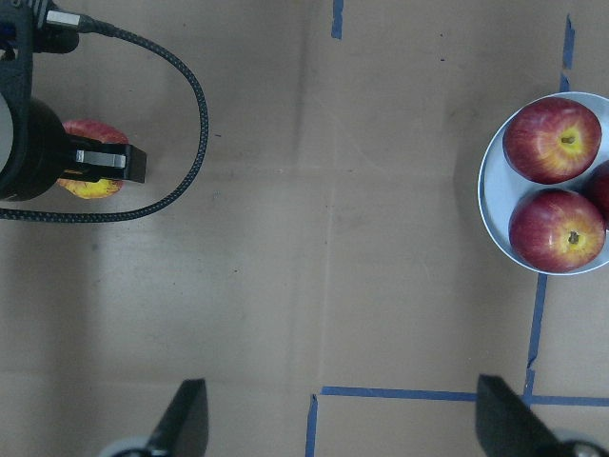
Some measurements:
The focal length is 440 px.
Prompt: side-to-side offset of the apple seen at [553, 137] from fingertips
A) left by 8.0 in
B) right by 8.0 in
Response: B)

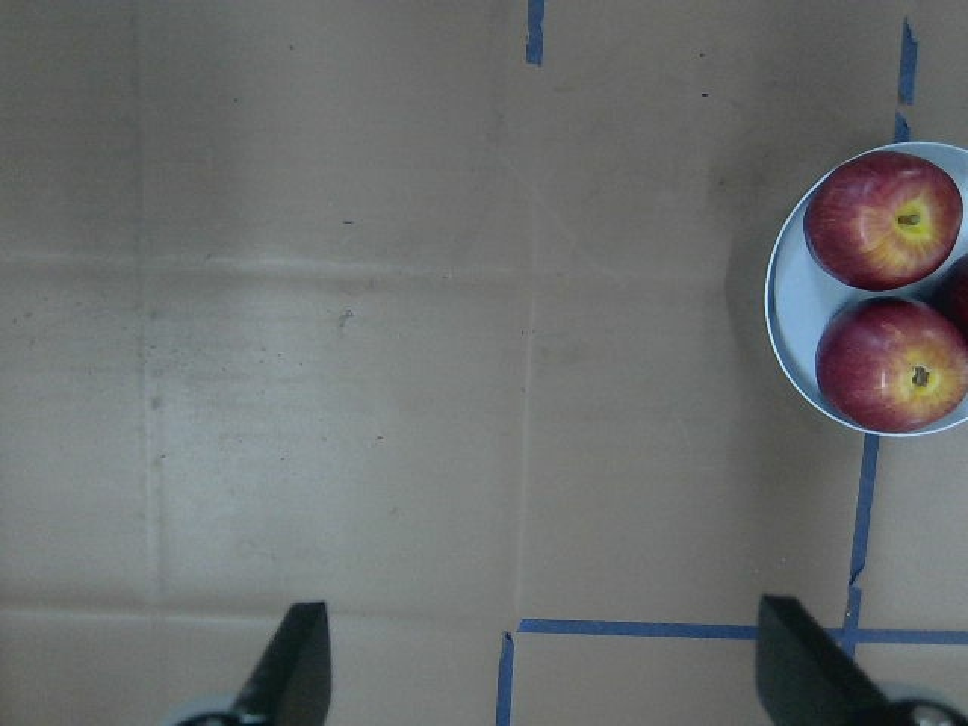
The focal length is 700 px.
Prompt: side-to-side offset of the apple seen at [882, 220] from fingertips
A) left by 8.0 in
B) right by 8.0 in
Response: B)

